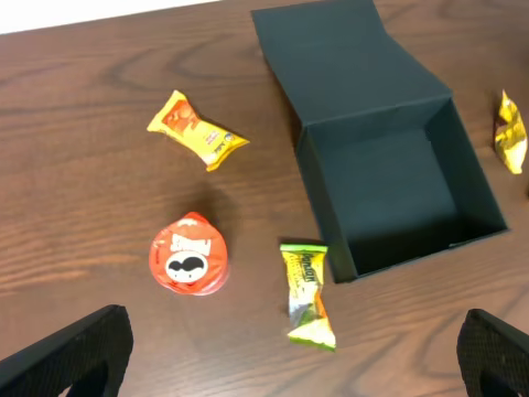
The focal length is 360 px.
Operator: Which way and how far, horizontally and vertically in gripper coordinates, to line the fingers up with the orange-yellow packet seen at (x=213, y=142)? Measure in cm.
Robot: Go 10.0 cm to the left and 6.2 cm down.
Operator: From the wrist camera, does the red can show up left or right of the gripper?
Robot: I'm going with left.
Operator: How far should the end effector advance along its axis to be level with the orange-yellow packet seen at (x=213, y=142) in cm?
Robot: 36.4 cm ahead.
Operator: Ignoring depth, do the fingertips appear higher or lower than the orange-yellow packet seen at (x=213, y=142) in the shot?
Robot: The fingertips are lower in the shot.
